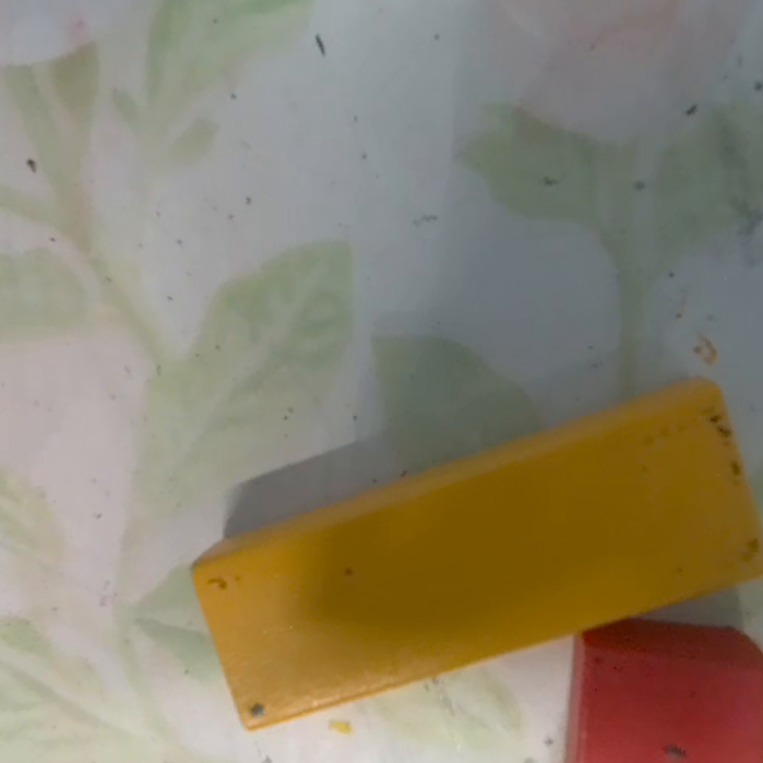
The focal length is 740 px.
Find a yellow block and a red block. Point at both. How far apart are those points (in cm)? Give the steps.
Yellow block: pixel (584, 524), depth: about 11.5 cm
Red block: pixel (671, 688), depth: about 11.8 cm
Gap across the image: about 2.9 cm
Depth gap = 11.8 - 11.5 = 0.3 cm
Distance = sqrt(gap across the image^2 + depth gap^2) = sqrt(2.9^2 + 0.3^2) = 2.9 cm
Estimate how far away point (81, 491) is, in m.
0.141
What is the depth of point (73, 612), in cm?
14.4
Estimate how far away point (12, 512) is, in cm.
14.3
